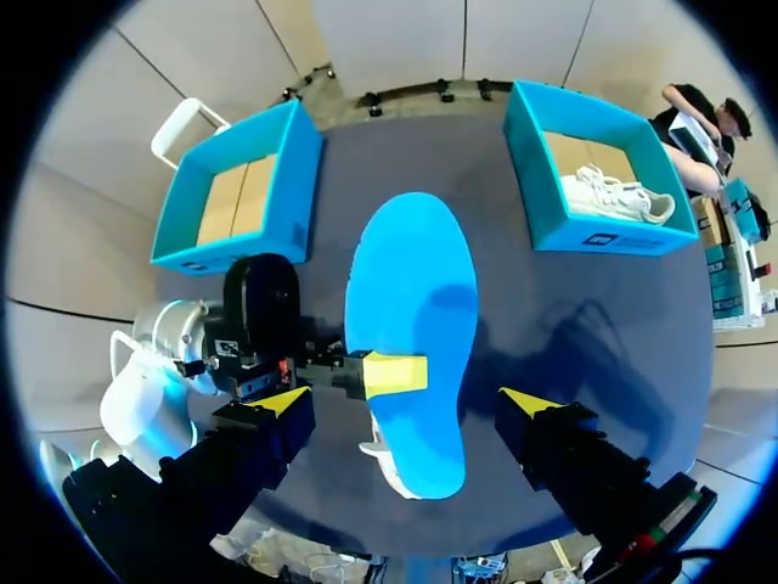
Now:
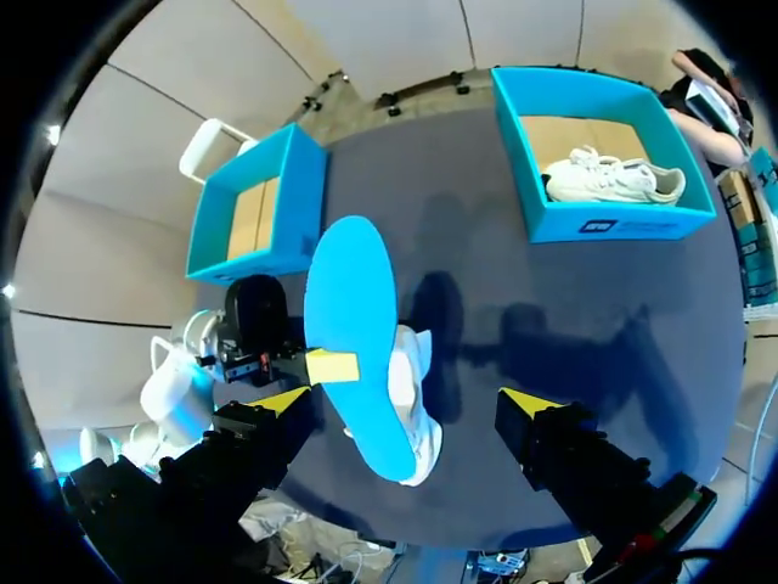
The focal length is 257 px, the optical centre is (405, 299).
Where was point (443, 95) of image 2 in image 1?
[426, 101]
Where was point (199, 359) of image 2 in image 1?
[182, 365]
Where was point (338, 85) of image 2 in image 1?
[321, 80]
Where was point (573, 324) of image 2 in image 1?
[571, 329]
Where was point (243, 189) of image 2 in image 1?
[221, 170]
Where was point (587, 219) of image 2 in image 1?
[595, 232]
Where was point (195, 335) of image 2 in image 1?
[170, 331]
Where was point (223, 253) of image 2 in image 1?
[192, 238]
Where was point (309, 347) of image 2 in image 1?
[354, 350]
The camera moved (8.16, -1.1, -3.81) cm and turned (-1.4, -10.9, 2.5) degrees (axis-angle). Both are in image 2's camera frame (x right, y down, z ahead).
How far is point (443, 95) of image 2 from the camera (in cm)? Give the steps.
Same point in image 1: (426, 101)
Lens distortion: too large to triangulate
Depth by eye ≈ 132.5 cm
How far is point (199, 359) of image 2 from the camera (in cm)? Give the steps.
Same point in image 1: (182, 365)
Lens distortion: too large to triangulate
Depth by eye ≈ 19.5 cm
